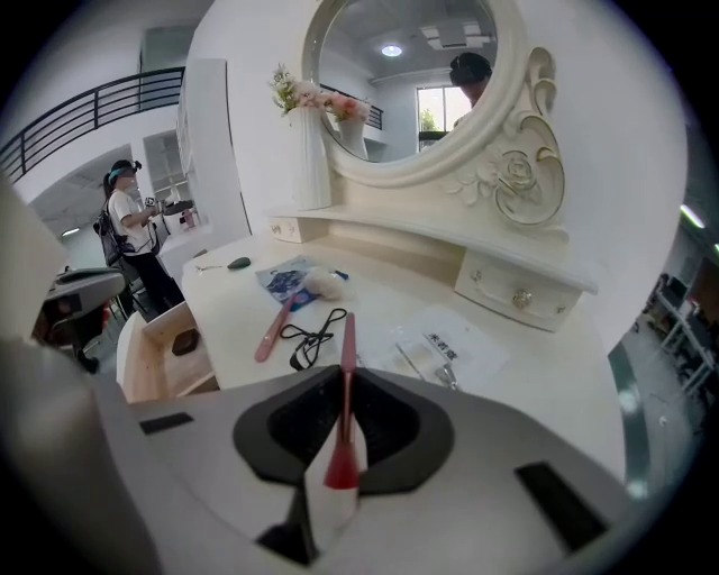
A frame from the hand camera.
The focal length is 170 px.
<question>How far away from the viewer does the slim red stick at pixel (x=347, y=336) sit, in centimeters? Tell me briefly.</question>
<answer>It's 13.0 cm away.</answer>
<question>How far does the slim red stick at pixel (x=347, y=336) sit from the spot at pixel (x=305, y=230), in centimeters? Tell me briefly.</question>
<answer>About 38.4 cm, straight-line.</answer>
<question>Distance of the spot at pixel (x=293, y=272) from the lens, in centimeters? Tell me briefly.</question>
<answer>Depth: 30.1 cm.</answer>
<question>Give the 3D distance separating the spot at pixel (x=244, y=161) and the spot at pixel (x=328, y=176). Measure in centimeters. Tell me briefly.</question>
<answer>It comes to 76.1 cm.</answer>
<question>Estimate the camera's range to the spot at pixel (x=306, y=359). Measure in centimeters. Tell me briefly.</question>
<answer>I'd estimate 15.6 cm.</answer>
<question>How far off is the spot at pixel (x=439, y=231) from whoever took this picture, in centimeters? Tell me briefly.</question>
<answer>I'd say 20.5 cm.</answer>
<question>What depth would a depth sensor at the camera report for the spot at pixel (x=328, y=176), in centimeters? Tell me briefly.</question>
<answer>Close to 36.1 cm.</answer>
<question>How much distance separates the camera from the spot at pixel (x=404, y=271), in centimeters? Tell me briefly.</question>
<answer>Depth: 29.3 cm.</answer>
